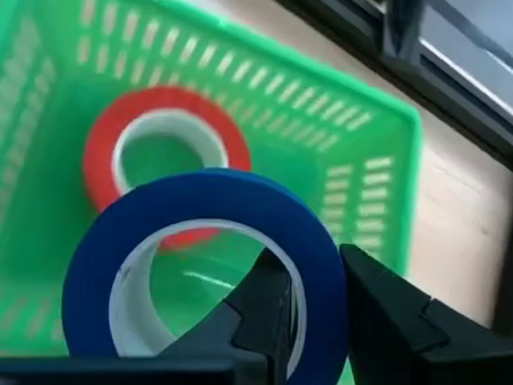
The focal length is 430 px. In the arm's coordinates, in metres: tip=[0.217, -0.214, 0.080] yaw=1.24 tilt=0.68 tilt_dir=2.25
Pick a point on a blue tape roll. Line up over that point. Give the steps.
Blue tape roll: at (228, 195)
Spot straight below the gripper: (222, 275)
Gap right in the picture ≈ -0.029 m
Gap up in the picture ≈ 0.013 m
Picture right, in the arm's axes = (cos(yaw), sin(yaw)) = (cos(1.24), sin(1.24)) = (0.325, 0.946)
Picture up, in the arm's axes = (-sin(yaw), cos(yaw)) = (-0.946, 0.325)
Move = gap right × picture right + gap up × picture up = -0.029 × (0.325, 0.946) + 0.013 × (-0.946, 0.325) = (-0.022, -0.023) m
Goal = tip + move = (0.217, -0.214) + (-0.022, -0.023) = (0.195, -0.237) m
Distance to move = √((-0.022)² + (-0.023)²) = 0.032 m
Already lined up (within 0.02 m)? 0.032 ≥ 0.02, so no
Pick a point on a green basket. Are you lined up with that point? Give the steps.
Green basket: at (91, 37)
Spot straight below the gripper: (222, 275)
Gap right in the picture ≈ -0.061 m
Gap up in the picture ≈ 0.082 m
Picture right, in the arm's axes = (cos(yaw), sin(yaw)) = (cos(1.24), sin(1.24)) = (0.325, 0.946)
Picture up, in the arm's axes = (-sin(yaw), cos(yaw)) = (-0.946, 0.325)
Move = gap right × picture right + gap up × picture up = -0.061 × (0.325, 0.946) + 0.082 × (-0.946, 0.325) = (-0.097, -0.031) m
Goal = tip + move = (0.217, -0.214) + (-0.097, -0.031) = (0.120, -0.245) m
Distance to move = √((-0.097)² + (-0.031)²) = 0.102 m
Lined up (within 0.02 m)? 0.102 ≥ 0.02, so no
